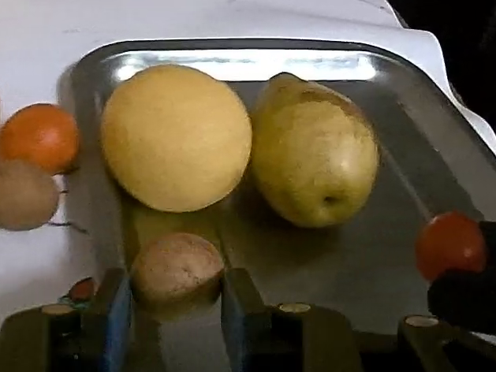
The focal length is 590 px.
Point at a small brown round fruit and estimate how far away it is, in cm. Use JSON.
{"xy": [176, 267], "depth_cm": 15.5}
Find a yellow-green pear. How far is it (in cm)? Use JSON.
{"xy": [316, 161], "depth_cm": 21.0}
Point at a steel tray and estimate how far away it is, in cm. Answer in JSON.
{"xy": [446, 141], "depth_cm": 28.6}
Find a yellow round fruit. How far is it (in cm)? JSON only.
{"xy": [176, 146], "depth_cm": 20.7}
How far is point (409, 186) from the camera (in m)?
0.26
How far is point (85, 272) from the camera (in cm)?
20.5
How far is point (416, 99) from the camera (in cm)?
31.2
